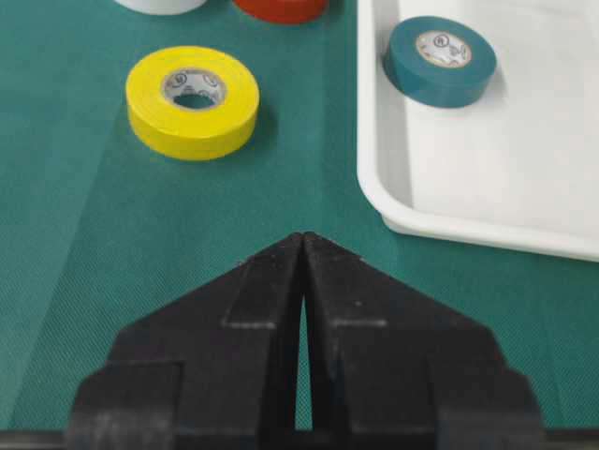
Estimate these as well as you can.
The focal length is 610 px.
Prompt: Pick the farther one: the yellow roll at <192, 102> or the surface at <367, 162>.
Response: the yellow roll at <192, 102>

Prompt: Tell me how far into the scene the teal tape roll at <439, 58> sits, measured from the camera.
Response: roughly 0.385 meters

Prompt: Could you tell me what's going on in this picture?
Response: A dark gripper points out over a green surface where several colourful rolls of tape sit, one of them in a white tray.

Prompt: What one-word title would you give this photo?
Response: Tapes

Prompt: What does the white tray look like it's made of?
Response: Smooth white plastic

